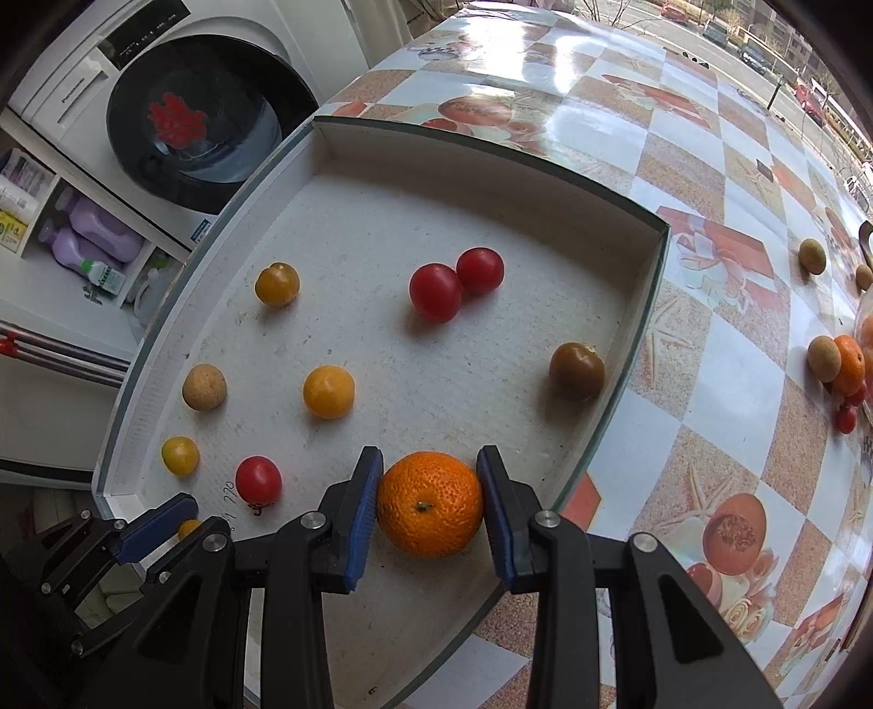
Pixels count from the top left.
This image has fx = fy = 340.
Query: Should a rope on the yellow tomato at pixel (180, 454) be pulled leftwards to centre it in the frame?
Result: no
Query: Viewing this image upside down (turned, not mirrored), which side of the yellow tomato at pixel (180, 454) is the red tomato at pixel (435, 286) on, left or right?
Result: left
